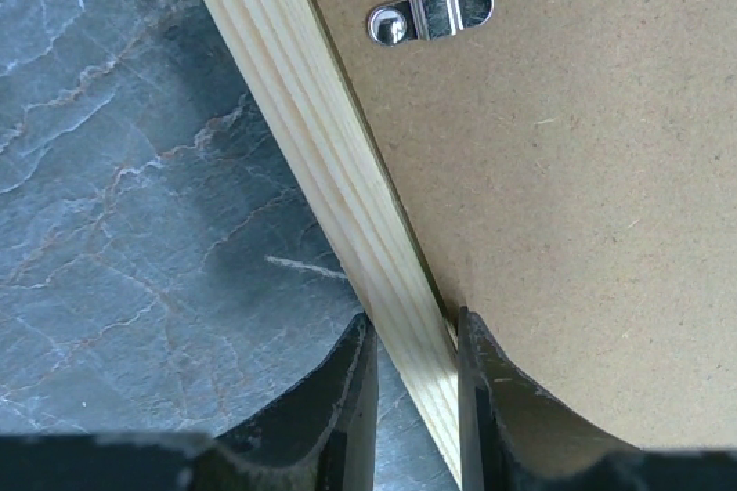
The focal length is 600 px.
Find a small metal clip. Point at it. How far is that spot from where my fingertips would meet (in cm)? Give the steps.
Where the fingertips would meet: at (419, 325), depth ≈ 14.9 cm
Small metal clip: at (436, 17), depth ≈ 11.6 cm
Forward = object depth - fingertip depth = 11.6 - 14.9 = -3.3 cm
Right of the fingertips ≈ 0.4 cm
Down from the fingertips ≈ -6.4 cm
Straight-line distance = sqrt(forward^2 + right^2 + down^2) = sqrt((-3.3)^2 + 0.4^2 + (-6.4)^2) = 7.2 cm
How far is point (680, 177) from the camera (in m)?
0.148
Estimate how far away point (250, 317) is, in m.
0.150
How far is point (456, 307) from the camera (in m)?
0.157
